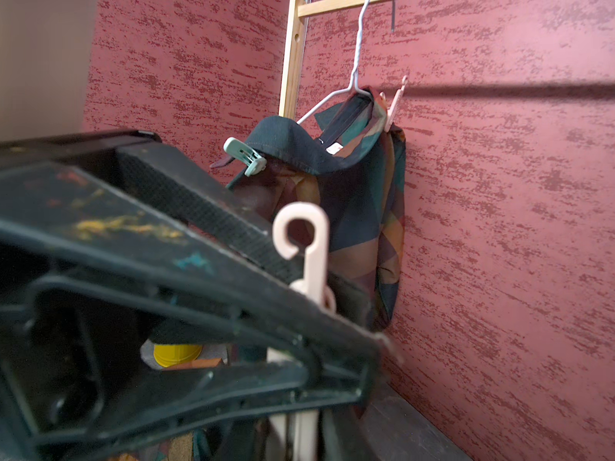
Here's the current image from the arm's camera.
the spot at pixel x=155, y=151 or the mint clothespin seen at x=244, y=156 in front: the spot at pixel x=155, y=151
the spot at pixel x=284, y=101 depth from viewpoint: 40.4 cm
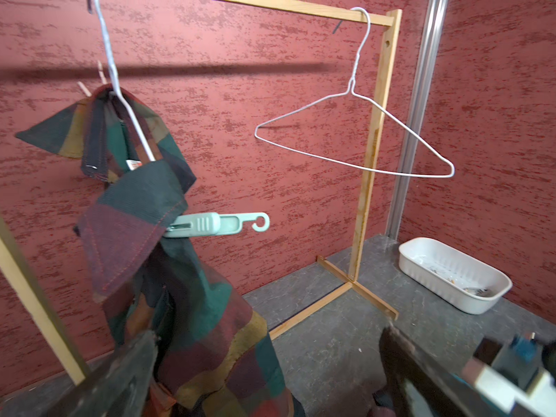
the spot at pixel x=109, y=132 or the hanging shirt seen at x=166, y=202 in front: the hanging shirt seen at x=166, y=202
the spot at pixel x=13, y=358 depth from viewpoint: 43.5 cm
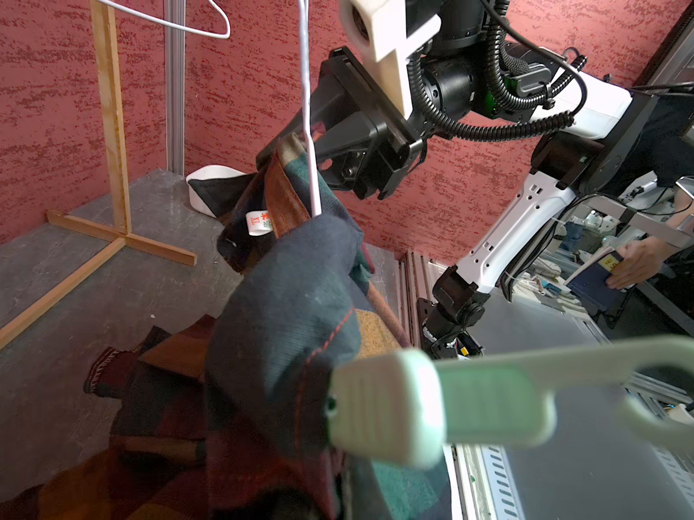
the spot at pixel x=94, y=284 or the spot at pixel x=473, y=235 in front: the spot at pixel x=94, y=284
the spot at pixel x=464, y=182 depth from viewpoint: 78.2 cm
